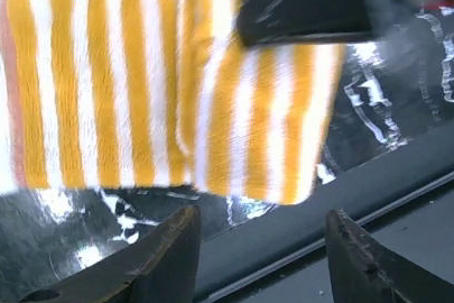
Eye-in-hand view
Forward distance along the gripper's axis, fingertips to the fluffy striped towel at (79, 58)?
Approximately 2.9 in
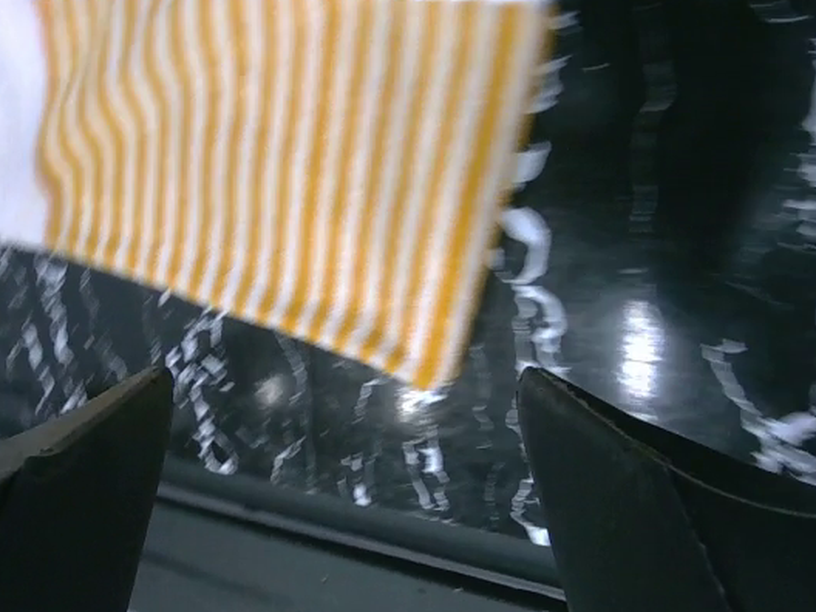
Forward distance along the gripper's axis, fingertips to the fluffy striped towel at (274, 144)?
Approximately 6.9 in
